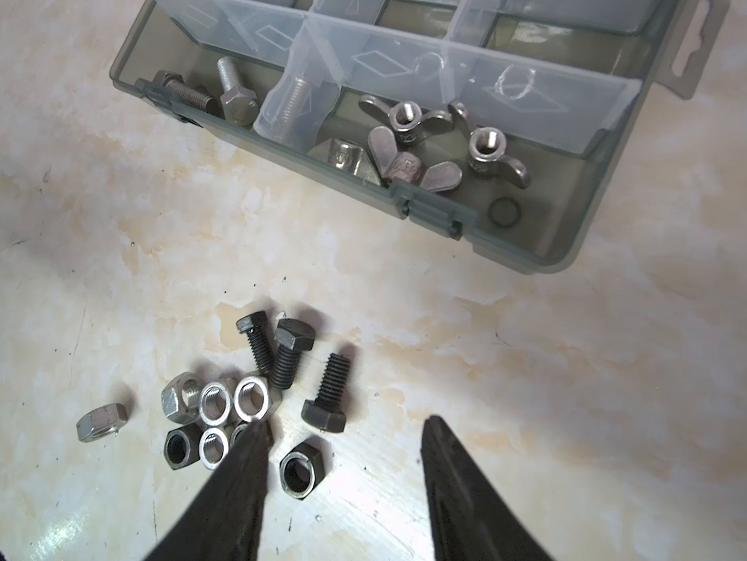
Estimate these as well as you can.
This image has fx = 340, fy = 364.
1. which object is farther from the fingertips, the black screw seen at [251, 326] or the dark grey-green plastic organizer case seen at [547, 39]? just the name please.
the dark grey-green plastic organizer case
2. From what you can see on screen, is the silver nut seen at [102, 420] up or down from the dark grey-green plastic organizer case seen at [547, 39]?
down
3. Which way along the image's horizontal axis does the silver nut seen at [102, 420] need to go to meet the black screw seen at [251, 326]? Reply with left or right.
right
